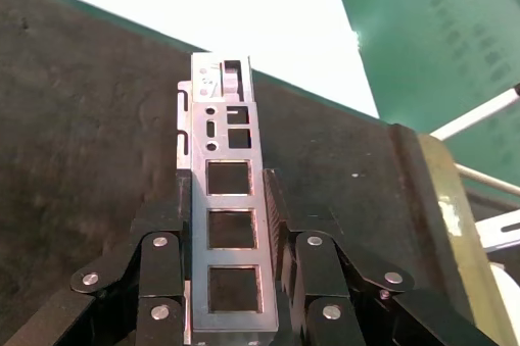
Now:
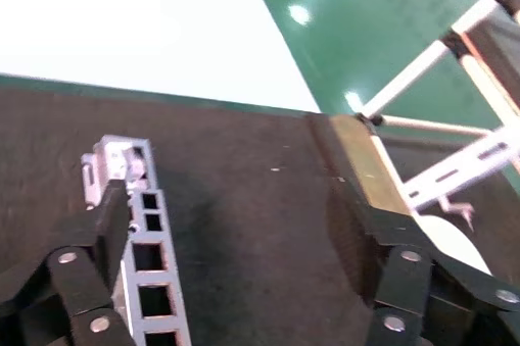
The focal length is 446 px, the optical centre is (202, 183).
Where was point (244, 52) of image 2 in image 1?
[318, 55]
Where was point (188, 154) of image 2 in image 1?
[271, 136]
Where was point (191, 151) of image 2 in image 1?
[274, 134]
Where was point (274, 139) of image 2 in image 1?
[357, 142]
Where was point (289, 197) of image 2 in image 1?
[366, 207]
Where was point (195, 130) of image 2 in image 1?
[281, 112]
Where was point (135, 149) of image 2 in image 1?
moved
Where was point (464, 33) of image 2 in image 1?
out of view
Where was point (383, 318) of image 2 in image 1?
on the gripper
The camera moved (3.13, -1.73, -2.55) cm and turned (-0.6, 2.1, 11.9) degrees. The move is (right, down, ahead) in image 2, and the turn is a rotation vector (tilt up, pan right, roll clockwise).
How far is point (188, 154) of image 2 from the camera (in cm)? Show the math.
Match in image 1: (271, 136)
Lens distortion: small
Without the rotation = (271, 136) rotated by (0.6, -2.1, -11.9) degrees = (243, 120)
Disparity in x = 243 - 188 = 55 px
Pixels from centre = 243 - 202 = 41 px
Depth = (focal length * move right - pixels from centre * move ahead) / disparity = (446 * 3.13 - 41 * (-2.55)) / 55 = (1395.98 - (-104.55)) / 55 = 1500.53 / 55 = 27.3 cm
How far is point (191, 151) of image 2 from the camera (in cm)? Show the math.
Match in image 1: (274, 134)
Lens distortion: small
Without the rotation = (274, 134) rotated by (0.6, -2.1, -11.9) degrees = (245, 117)
Disparity in x = 245 - 191 = 54 px
Pixels from centre = 245 - 202 = 43 px
Depth = (focal length * move right - pixels from centre * move ahead) / disparity = (446 * 3.13 - 43 * (-2.55)) / 54 = (1395.98 - (-109.65)) / 54 = 1505.63 / 54 = 27.9 cm
